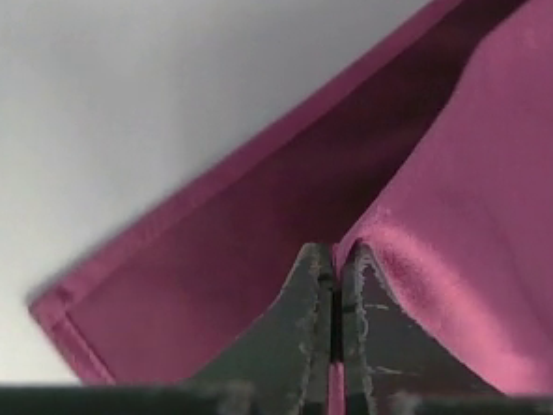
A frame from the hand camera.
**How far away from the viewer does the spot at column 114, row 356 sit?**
21.6cm

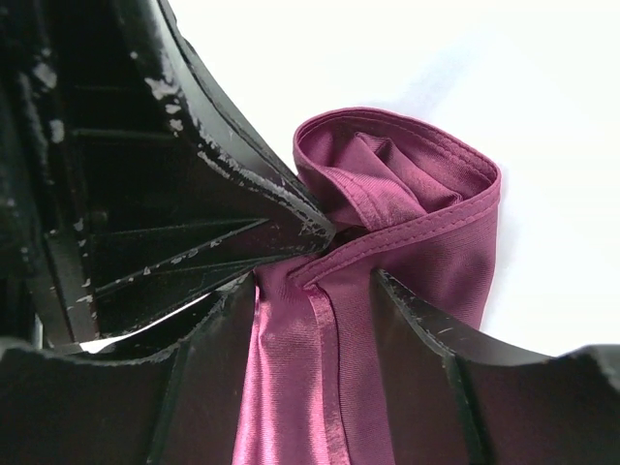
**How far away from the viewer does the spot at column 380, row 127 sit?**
13.0cm

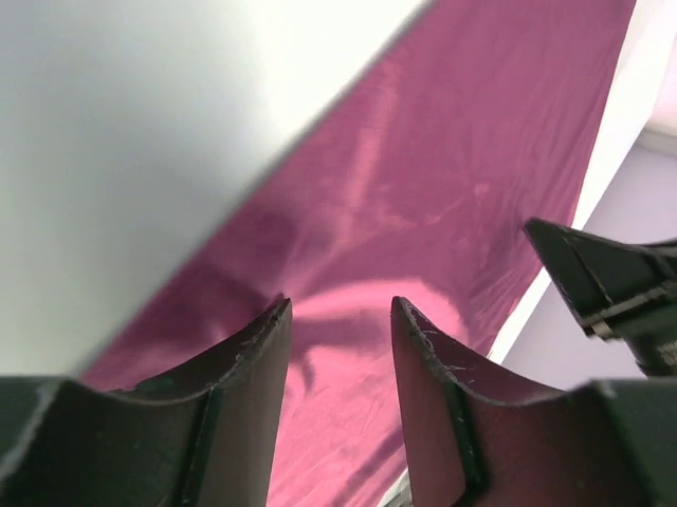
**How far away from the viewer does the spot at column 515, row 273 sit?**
43.6cm

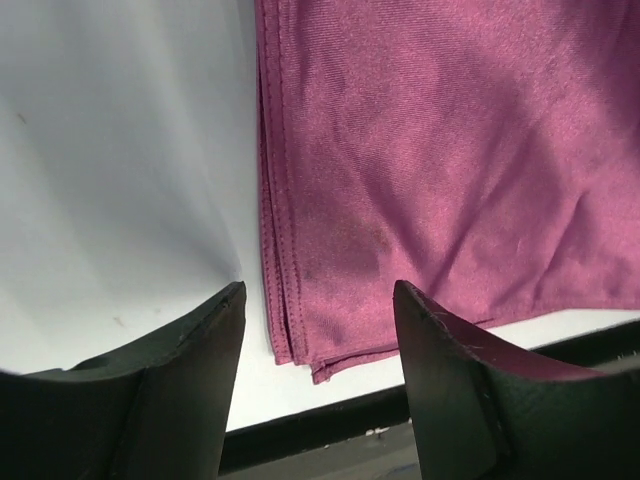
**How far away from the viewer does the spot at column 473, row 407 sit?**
7.2cm

